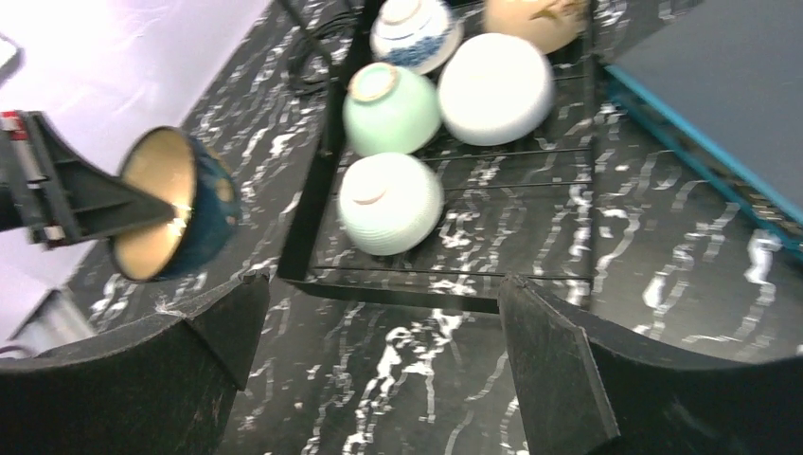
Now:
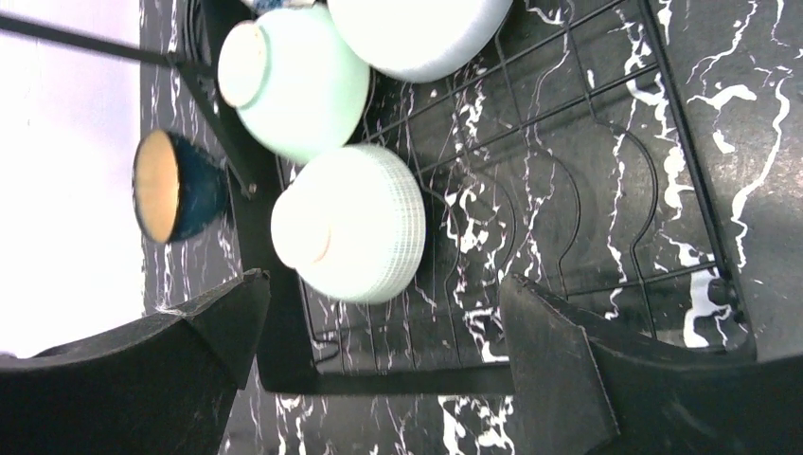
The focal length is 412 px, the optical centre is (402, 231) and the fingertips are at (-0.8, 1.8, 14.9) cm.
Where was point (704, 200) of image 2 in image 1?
[591, 256]
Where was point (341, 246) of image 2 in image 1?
[388, 200]
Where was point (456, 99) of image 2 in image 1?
[479, 164]
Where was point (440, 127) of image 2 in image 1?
[464, 174]
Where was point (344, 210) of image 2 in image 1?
[401, 182]
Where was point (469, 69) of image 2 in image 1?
[494, 151]
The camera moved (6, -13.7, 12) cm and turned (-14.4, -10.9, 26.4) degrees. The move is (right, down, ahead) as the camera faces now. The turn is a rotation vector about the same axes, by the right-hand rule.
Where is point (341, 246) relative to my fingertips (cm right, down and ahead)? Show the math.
Match in image 1: (388, 200)
Lens distortion: small
With the camera's turn undone = (388, 200) rotated by (14.4, 10.9, -26.4) degrees = (428, 86)
Parallax in y = 86 − 246 = -160 px
Pixels from centre = 86 − 231 = -145 px
Depth = (focal length × move down − pixels from centre × move ahead) / parallax = (412 × (-13.7) − (-145) × 12) / (-160) = (-5644.4 − (-1740)) / (-160) = -3904.4 / (-160) = 24.4 cm
Right of the camera = (x − centre x) × depth / focal length = (341 − 402) × 24.4 / 412 = -3.6 cm
Down from the camera = (y − centre y) × depth / focal length = (246 − 231) × 24.4 / 412 = 0.9 cm
From the fingertips = (right, down, depth) − fingertips = (-3.6, 0.9, 24.4) − (-0.8, 1.8, 14.9) = (-2.8, -0.9, 9.5) cm
If I closed now, would that point be between the fingertips? no
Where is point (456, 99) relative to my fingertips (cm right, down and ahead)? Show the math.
Match in image 1: (479, 164)
Lens distortion: small
With the camera's turn undone = (479, 164) rotated by (14.4, 10.9, -26.4) degrees = (502, -4)
Parallax in y = -4 − 99 = -103 px
Pixels from centre = -4 − 231 = -235 px
Depth = (focal length × move down − pixels from centre × move ahead) / parallax = (412 × (-13.7) − (-235) × 12) / (-103) = (-5644.4 − (-2820)) / (-103) = -2824.4 / (-103) = 27.4 cm
Right of the camera = (x − centre x) × depth / focal length = (456 − 402) × 27.4 / 412 = 3.6 cm
Down from the camera = (y − centre y) × depth / focal length = (99 − 231) × 27.4 / 412 = -8.8 cm
From the fingertips = (right, down, depth) − fingertips = (3.6, -8.8, 27.4) − (-0.8, 1.8, 14.9) = (4.4, -10.6, 12.5) cm
If I closed now, would that point be between the fingertips? no
